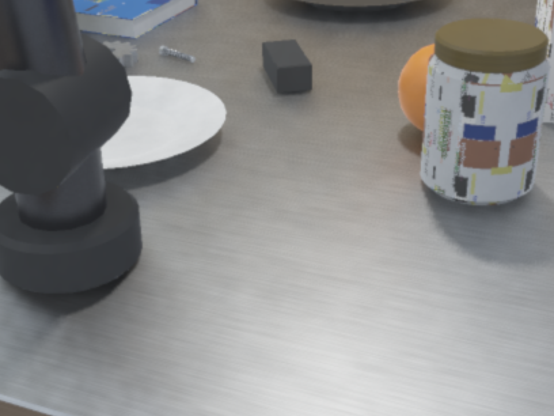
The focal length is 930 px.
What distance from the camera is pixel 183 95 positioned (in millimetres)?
808

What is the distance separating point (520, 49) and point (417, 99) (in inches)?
5.16

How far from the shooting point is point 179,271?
584 mm

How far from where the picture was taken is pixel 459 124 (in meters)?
0.626

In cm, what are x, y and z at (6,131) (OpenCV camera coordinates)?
(-15.3, -4.3, 51.9)

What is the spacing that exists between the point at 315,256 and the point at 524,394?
168 millimetres

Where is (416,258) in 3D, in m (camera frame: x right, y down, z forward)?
(0.088, 0.032, 0.595)

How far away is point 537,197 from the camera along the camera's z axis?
664 millimetres

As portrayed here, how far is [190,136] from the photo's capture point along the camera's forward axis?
2.412 feet

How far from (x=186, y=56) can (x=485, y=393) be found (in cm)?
53.4

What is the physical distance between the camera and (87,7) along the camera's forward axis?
3.334 feet

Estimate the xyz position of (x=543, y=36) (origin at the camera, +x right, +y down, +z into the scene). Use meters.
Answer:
(0.175, -0.113, 0.625)

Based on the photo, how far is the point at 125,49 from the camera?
91.7 cm

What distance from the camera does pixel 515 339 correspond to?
1.709ft

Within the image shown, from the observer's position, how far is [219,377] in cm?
49.3
